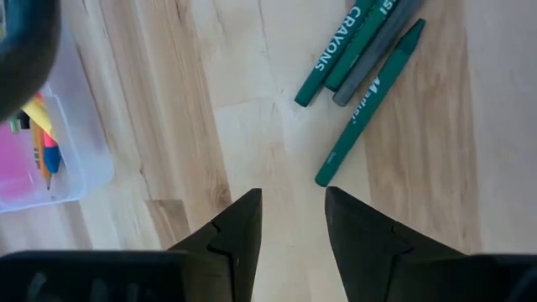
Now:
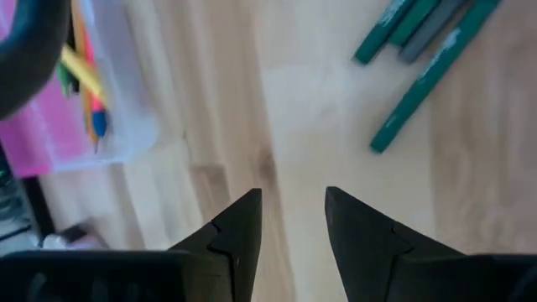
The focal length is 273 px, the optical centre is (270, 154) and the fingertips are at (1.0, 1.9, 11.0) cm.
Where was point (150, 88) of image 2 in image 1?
[105, 123]
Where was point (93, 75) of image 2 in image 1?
[43, 112]
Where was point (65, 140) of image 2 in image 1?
[14, 177]
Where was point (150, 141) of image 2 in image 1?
[106, 177]
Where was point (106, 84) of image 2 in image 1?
[57, 121]
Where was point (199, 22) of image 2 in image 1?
[152, 60]
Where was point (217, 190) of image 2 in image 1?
[176, 223]
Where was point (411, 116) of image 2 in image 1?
[349, 152]
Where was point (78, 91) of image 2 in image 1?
[28, 125]
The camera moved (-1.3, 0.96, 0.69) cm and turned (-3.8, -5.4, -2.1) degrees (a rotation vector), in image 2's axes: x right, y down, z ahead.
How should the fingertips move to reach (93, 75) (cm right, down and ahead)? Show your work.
In image 1: (43, 112)
Lens distortion: small
With the camera's turn undone = (43, 112) rotated by (3.8, 5.4, 2.1) degrees = (83, 89)
Shift in y = 89 - 75 = 14 px
Pixels from centre = 89 - 154 = -65 px
Depth = (focal length * move down - pixels from centre * move ahead) / shift = (273 * 0.96 - (-65) * 0.69) / 14 = (262.08 - (-44.85)) / 14 = 306.93 / 14 = 21.9 cm
Right of the camera: about -14.4 cm
Down from the camera: about -6.4 cm
From the fingertips = (right, down, depth) - fingertips = (-14.4, -6.4, 21.9) - (1.0, 1.9, 11.0) = (-15.4, -8.3, 10.9) cm
Between the fingers? no
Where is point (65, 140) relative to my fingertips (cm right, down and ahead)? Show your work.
In image 1: (14, 177)
Lens distortion: small
With the camera's turn undone = (14, 177) rotated by (3.8, 5.4, 2.1) degrees = (59, 150)
Shift in y = 150 - 140 = 10 px
Pixels from centre = 150 - 154 = -4 px
Depth = (focal length * move down - pixels from centre * move ahead) / shift = (273 * 0.96 - (-4) * 0.69) / 10 = (262.08 - (-2.76)) / 10 = 264.84 / 10 = 26.5 cm
Right of the camera: about -20.2 cm
Down from the camera: about -1.3 cm
From the fingertips = (right, down, depth) - fingertips = (-20.2, -1.3, 26.5) - (1.0, 1.9, 11.0) = (-21.2, -3.2, 15.5) cm
Between the fingers? no
